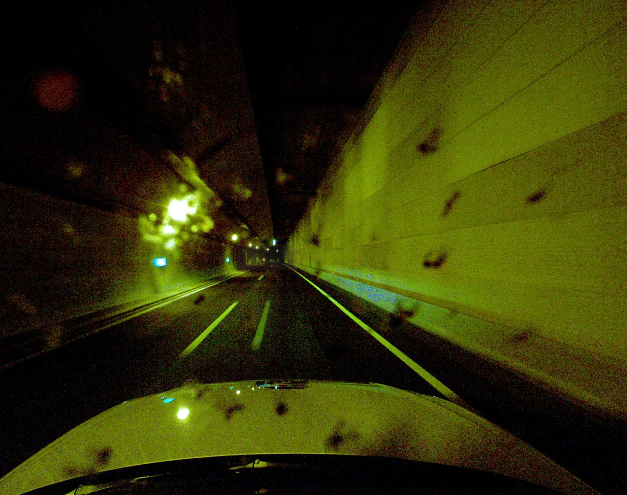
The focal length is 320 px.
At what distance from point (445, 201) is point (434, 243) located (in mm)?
1082

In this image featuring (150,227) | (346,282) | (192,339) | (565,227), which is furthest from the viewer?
(346,282)

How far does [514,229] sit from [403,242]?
473 centimetres

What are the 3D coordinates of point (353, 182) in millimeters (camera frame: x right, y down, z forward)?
(1962, -3302, 17286)

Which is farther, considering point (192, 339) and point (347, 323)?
point (347, 323)

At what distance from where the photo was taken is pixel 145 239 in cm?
1272

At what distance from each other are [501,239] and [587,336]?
202 centimetres

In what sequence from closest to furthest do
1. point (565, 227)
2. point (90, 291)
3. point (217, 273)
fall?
point (565, 227)
point (90, 291)
point (217, 273)

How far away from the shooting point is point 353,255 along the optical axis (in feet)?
56.8

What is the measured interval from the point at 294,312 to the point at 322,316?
1.01 metres

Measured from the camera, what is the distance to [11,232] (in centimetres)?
610

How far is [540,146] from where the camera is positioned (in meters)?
5.18

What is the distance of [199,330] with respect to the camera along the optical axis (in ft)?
21.7

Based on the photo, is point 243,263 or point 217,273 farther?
point 243,263

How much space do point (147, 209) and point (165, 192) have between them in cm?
114

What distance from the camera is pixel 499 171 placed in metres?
6.07

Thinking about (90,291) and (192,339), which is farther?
(90,291)

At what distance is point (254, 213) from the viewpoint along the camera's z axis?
3404 centimetres

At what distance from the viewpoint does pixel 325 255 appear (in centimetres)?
2733

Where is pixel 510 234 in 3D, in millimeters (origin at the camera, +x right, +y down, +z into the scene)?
(3192, -205, 5776)

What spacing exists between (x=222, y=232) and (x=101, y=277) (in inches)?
745

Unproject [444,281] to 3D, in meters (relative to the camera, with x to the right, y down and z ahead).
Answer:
(2.98, 0.80, 7.93)

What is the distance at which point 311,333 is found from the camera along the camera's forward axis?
6.42 metres
